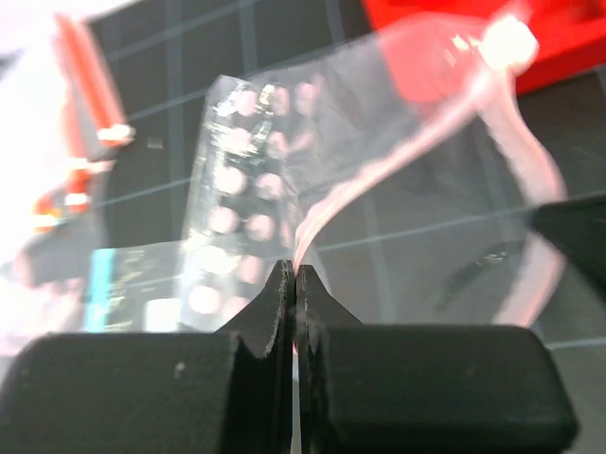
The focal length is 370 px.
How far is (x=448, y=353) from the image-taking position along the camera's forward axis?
3.3cm

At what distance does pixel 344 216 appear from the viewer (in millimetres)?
353

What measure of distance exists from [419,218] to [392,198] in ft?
0.101

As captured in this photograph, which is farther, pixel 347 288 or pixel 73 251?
pixel 73 251

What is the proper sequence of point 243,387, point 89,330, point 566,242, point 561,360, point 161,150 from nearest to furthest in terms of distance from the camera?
point 243,387, point 566,242, point 561,360, point 89,330, point 161,150

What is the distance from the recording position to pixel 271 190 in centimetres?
37.5

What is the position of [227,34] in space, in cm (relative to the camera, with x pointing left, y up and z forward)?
(9.3, 23.9, 45.3)

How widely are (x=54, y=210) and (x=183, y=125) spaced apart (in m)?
0.200

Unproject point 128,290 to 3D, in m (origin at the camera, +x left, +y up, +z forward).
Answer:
(0.194, -0.069, 0.409)

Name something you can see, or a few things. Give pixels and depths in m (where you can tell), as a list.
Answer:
- reddish zipper strip (379, 170)
- teal strip (99, 283): 0.418 m

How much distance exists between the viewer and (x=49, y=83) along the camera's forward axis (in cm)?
52.3

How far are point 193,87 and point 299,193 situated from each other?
20.9 centimetres

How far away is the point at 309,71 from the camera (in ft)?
1.297

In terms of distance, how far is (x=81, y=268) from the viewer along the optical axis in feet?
1.425

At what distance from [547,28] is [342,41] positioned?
0.625 ft

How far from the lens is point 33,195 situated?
479 mm

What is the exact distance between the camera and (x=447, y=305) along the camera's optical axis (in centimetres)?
30.7

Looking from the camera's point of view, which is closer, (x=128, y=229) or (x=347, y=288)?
(x=347, y=288)
